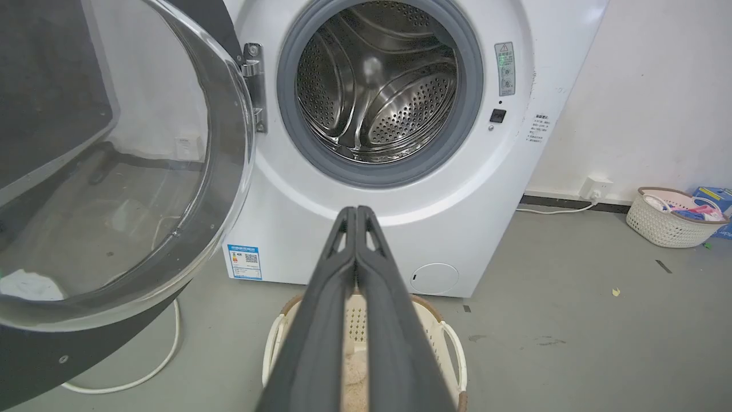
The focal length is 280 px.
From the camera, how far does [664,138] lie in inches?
40.55

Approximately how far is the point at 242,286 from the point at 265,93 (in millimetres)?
483

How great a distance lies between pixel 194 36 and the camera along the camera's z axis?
251mm

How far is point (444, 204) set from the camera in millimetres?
565

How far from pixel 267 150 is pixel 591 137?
3.880 feet

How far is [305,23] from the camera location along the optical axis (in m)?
0.413

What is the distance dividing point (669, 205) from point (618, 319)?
0.647 meters

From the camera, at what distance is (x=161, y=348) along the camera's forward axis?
21.91 inches

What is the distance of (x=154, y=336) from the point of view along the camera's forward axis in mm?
576

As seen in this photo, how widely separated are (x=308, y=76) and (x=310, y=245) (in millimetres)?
344

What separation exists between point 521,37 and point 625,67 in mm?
849

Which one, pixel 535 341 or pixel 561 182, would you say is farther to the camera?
pixel 561 182

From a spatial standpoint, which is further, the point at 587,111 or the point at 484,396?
the point at 587,111

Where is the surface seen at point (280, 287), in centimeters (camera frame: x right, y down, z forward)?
(-20.9, 22.2, 70.9)

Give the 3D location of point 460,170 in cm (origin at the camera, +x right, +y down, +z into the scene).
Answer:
(18.8, -5.6, 53.8)

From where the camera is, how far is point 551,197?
1.171 metres

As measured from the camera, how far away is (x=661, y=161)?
1.083 metres

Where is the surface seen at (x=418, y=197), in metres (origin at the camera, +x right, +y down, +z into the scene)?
(0.112, -0.006, 0.569)

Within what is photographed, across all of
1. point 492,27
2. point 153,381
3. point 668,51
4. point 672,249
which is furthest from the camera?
point 672,249

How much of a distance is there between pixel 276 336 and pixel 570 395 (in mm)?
618

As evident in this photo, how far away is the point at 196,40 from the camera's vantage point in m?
0.254

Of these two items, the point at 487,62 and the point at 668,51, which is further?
the point at 668,51

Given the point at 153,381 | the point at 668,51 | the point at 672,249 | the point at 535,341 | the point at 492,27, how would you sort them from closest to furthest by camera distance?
the point at 492,27 < the point at 153,381 < the point at 535,341 < the point at 668,51 < the point at 672,249
